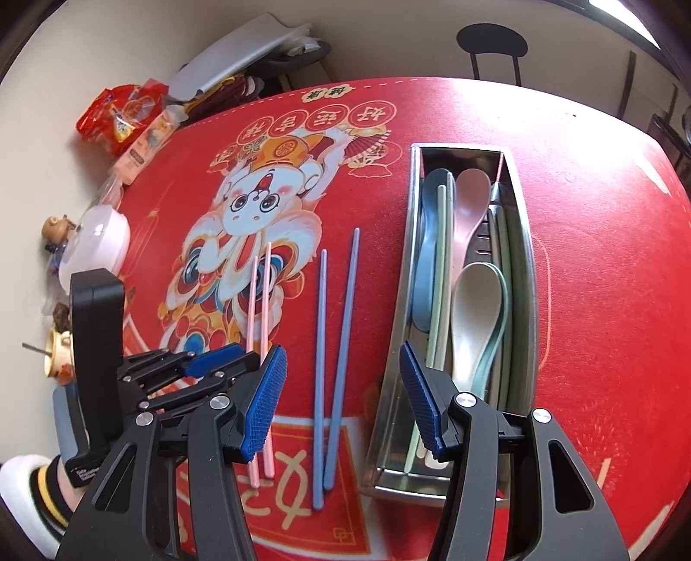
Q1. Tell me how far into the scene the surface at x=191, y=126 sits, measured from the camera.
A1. Roughly 57.2 centimeters from the viewpoint.

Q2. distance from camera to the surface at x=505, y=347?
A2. It's roughly 16.3 centimeters from the lens.

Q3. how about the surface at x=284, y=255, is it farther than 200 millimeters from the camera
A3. yep

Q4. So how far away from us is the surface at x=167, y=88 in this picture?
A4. Looks like 49.3 centimeters.

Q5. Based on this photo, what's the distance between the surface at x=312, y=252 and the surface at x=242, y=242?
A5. Around 9.6 centimeters.

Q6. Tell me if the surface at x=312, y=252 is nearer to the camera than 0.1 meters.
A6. nope

